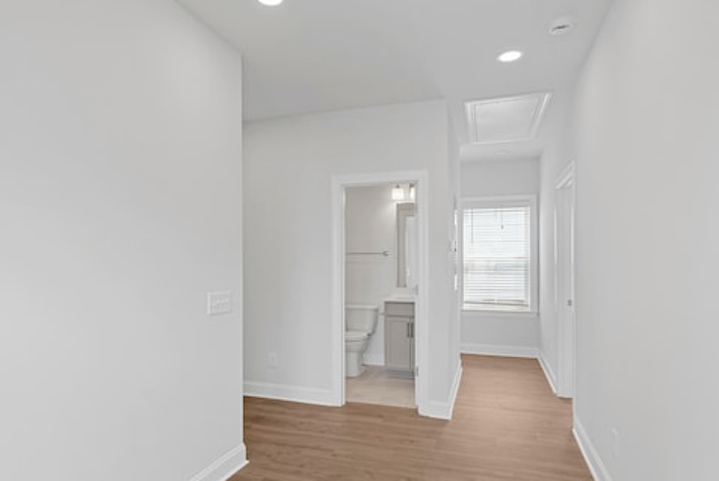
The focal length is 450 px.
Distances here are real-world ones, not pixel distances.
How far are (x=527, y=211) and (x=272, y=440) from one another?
4.67m

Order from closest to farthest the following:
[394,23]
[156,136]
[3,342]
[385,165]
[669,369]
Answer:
[3,342] → [669,369] → [156,136] → [394,23] → [385,165]

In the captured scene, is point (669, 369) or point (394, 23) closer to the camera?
point (669, 369)

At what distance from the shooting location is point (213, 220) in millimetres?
2659

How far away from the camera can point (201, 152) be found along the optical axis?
2.58m

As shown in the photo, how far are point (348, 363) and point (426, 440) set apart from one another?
1961mm

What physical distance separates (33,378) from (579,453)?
331 cm

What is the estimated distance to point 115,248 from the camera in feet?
6.42

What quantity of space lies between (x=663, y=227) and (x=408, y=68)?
2054 mm

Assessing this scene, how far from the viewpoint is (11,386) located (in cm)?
149

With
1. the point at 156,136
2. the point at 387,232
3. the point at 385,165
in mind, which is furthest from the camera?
the point at 387,232

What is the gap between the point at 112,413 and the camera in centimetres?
191

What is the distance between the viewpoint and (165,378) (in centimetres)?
223

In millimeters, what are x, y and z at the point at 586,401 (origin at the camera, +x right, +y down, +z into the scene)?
(1557, 1115, 3166)

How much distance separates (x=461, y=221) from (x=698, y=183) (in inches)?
177

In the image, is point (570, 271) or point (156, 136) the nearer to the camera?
point (156, 136)

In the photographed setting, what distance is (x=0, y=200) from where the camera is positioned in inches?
58.5

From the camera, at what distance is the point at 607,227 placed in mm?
2639

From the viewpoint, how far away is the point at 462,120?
4.57 metres

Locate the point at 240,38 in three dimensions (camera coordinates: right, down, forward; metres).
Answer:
(-0.74, -1.25, 2.84)

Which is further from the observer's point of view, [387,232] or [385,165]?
[387,232]

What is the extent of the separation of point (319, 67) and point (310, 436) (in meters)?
2.71

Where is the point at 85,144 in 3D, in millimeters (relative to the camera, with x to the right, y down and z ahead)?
(-1128, -391, 1822)
